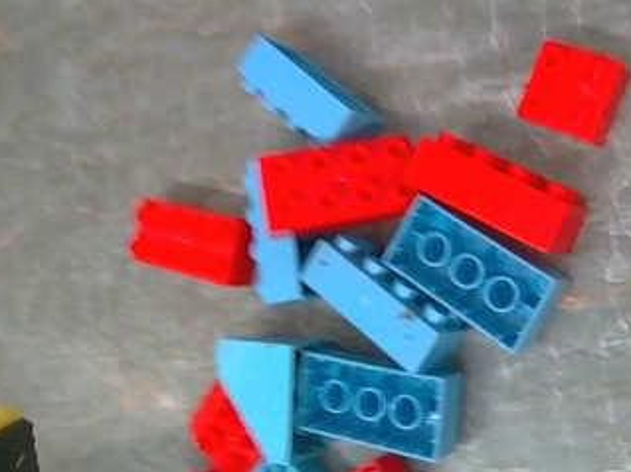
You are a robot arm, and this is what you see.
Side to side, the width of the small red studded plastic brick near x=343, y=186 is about 0.03 m.
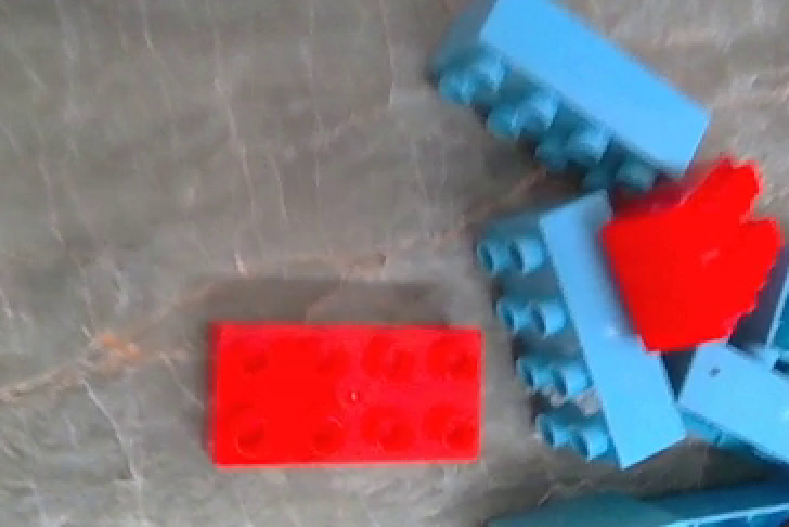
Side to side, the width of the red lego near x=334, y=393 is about 0.03 m.
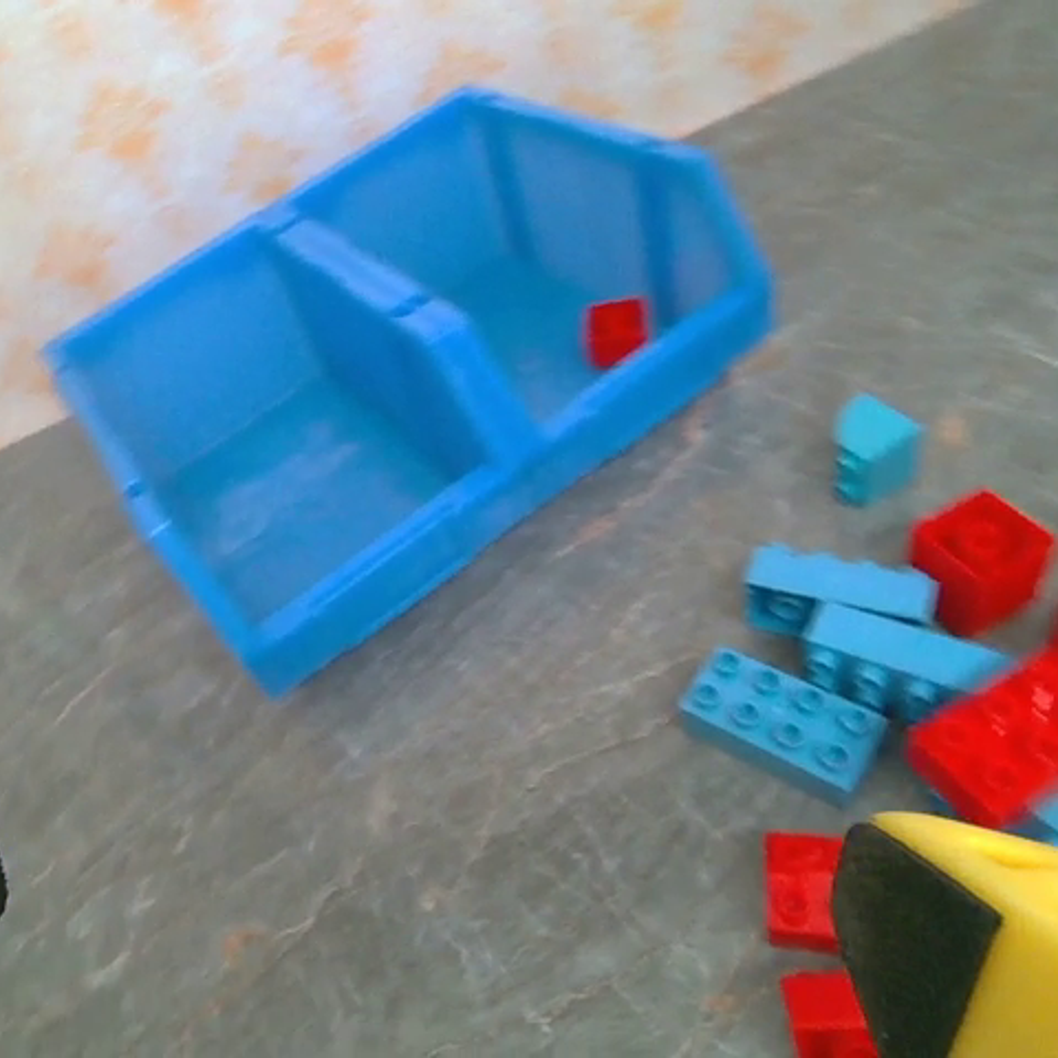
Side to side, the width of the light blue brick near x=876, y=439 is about 0.03 m.
